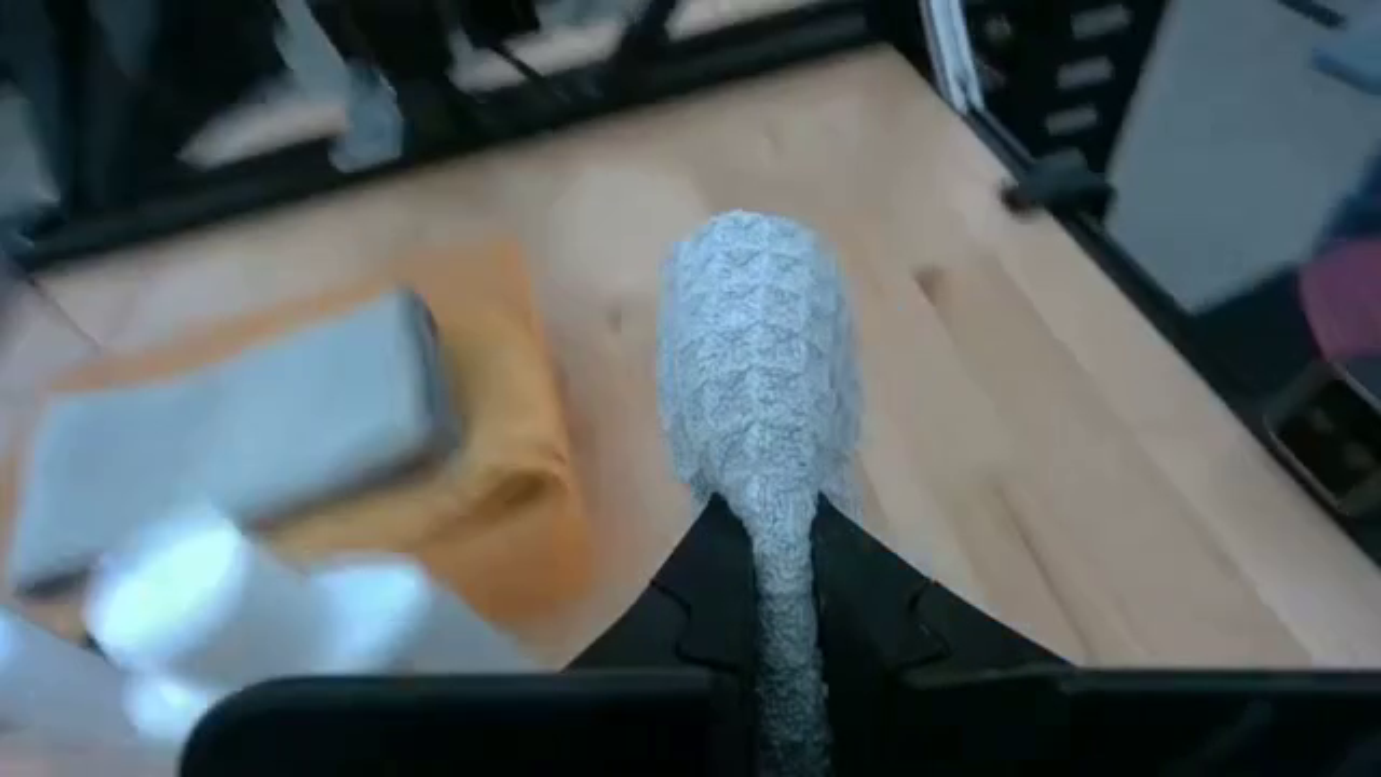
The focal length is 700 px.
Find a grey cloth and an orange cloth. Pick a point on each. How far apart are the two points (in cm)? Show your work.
Grey cloth: at (275, 430), depth ≈ 28.5 cm
Orange cloth: at (482, 514), depth ≈ 29.8 cm
Gap in the image plane ≈ 9.0 cm
Depth gap = 29.8 − 28.5 = 1.3 cm
Straight-line distance = √(gap in the image plane² + depth gap²) = √(9.0² + 1.3²) = 9.1 cm
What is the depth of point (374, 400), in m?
0.287
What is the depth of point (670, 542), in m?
0.309
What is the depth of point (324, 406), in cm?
28.9
